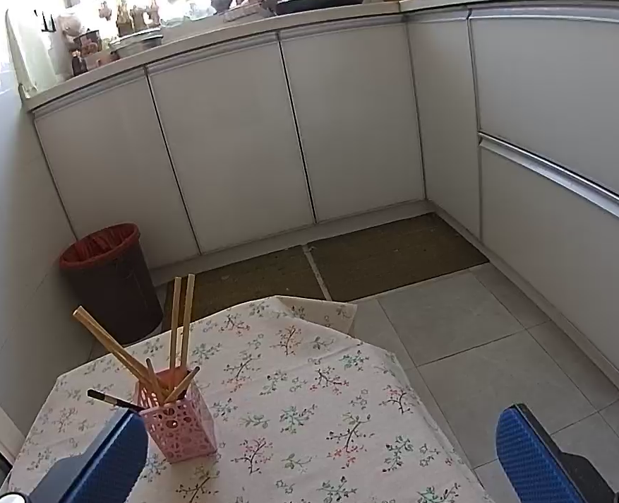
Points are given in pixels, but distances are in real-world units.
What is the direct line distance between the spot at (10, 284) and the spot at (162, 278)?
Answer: distance from the spot at (10, 284) to the spot at (162, 278) is roughly 63.7 centimeters
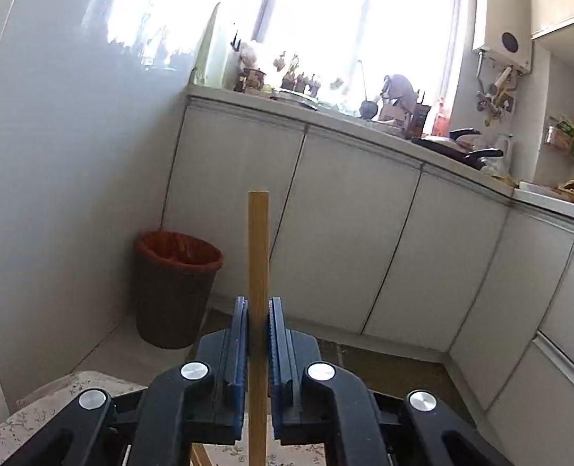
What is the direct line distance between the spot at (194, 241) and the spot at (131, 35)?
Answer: distance from the spot at (194, 241) to the spot at (131, 35) is roughly 67.2 centimeters
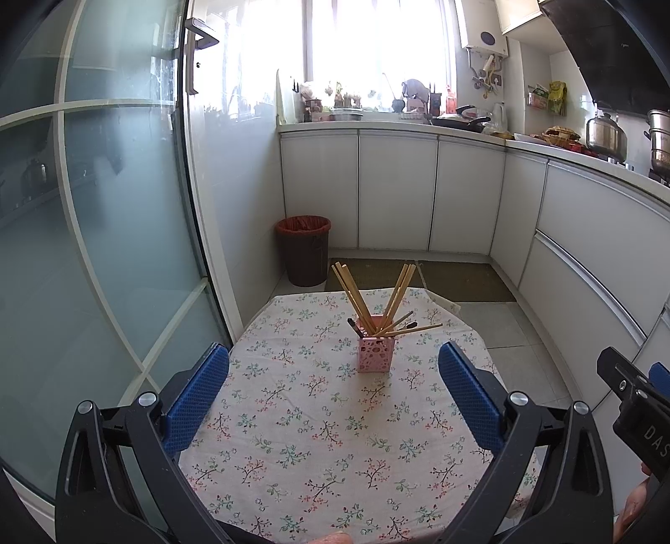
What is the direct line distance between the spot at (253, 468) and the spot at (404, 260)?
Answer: distance from the spot at (253, 468) to the spot at (404, 260) is roughly 134.1 centimeters
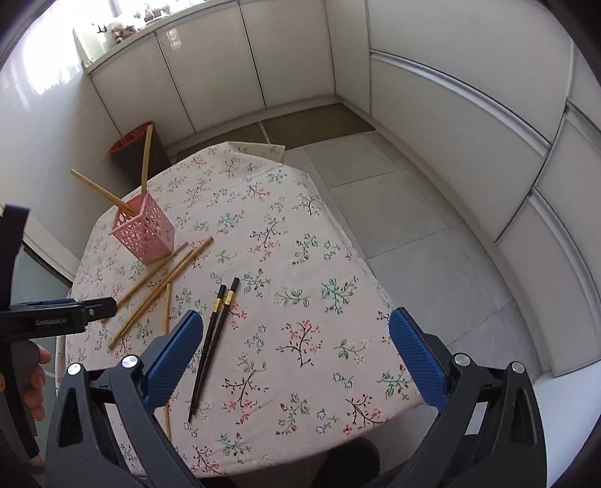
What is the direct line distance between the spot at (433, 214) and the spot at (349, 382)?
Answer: distance from the spot at (433, 214) to the spot at (349, 382) is roughly 62.5 centimeters
